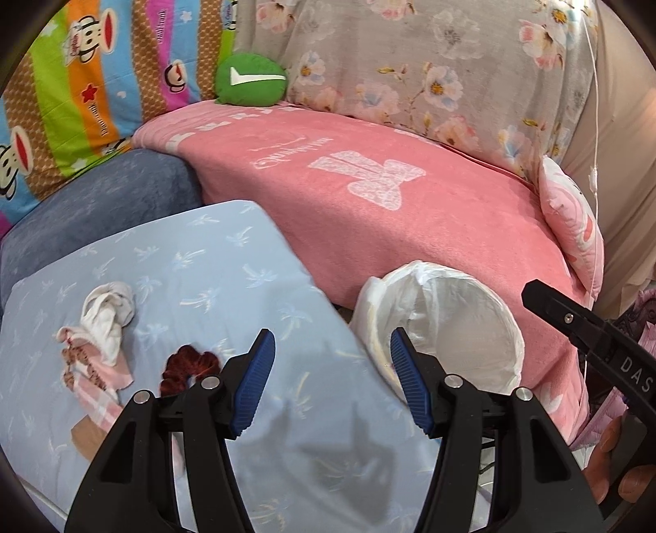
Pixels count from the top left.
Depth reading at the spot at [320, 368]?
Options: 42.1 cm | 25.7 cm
25.7 cm
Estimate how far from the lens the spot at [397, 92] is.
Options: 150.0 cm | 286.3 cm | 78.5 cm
78.5 cm
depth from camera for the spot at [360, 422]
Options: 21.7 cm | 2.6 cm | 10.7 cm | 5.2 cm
21.7 cm
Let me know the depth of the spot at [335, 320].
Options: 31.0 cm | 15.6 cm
31.0 cm
